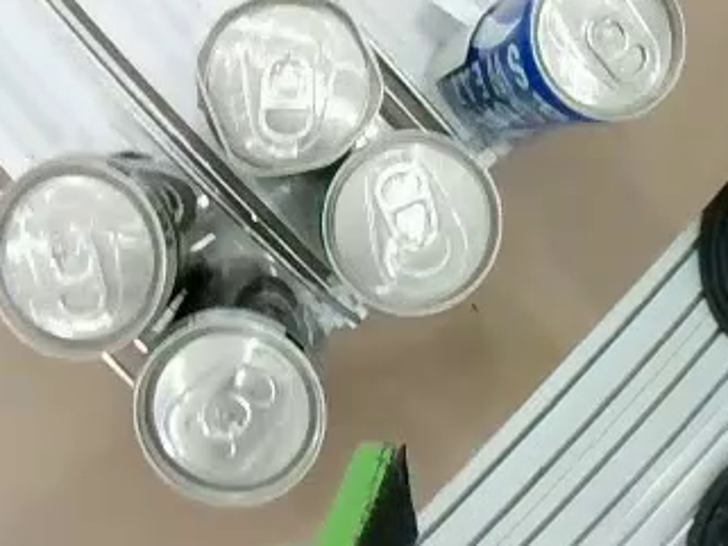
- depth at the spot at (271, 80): 0.220 m
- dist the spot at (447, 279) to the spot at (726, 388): 0.414 m
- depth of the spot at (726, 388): 0.559 m
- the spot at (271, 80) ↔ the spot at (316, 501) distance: 0.231 m
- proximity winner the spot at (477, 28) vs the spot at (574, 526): the spot at (477, 28)
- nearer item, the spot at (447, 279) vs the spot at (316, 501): the spot at (447, 279)
